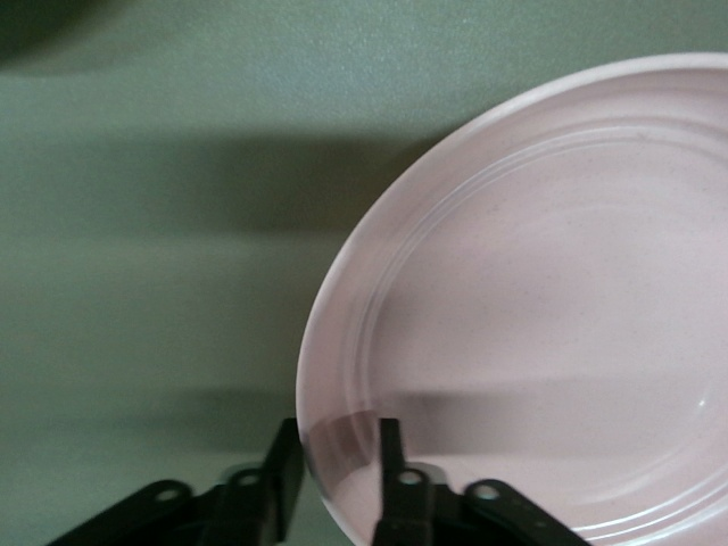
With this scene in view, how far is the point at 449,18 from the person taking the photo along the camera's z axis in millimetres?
118

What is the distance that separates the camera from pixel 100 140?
0.128 meters

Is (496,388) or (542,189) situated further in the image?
(496,388)

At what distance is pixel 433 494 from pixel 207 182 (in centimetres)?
10.9

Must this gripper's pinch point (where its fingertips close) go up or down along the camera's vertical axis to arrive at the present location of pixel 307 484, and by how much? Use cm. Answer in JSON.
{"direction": "down", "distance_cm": 1.9}

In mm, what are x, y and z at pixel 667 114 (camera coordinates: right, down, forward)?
(85, -46, 124)

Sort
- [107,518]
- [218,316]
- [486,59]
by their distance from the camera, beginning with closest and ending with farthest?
1. [107,518]
2. [486,59]
3. [218,316]

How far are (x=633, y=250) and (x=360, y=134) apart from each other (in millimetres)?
93

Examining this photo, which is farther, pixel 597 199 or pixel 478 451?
pixel 478 451

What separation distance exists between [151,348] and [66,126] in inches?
2.89

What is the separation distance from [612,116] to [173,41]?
4.85 inches

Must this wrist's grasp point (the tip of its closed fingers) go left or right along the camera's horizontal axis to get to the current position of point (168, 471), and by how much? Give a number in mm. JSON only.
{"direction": "left", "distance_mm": 66}

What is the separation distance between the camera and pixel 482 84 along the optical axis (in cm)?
12.4

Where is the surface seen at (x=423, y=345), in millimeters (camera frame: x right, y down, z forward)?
(19, 23, 149)

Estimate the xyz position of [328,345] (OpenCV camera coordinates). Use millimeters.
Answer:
(-13, 21, 141)

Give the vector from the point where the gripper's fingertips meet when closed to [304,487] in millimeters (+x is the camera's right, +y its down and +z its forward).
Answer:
(-15, 20, 8)

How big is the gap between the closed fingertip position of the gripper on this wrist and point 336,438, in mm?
16

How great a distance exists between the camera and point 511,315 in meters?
0.146

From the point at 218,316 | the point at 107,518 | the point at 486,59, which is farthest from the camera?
the point at 218,316

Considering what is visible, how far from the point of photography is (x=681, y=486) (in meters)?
0.169

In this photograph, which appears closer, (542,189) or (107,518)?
(107,518)

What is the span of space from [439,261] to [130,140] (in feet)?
0.325

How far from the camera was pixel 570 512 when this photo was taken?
172 millimetres

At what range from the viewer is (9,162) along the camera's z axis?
129 millimetres

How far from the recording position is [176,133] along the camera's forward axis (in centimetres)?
12.7

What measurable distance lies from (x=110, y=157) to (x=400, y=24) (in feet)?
0.301

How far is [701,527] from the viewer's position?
0.168 meters
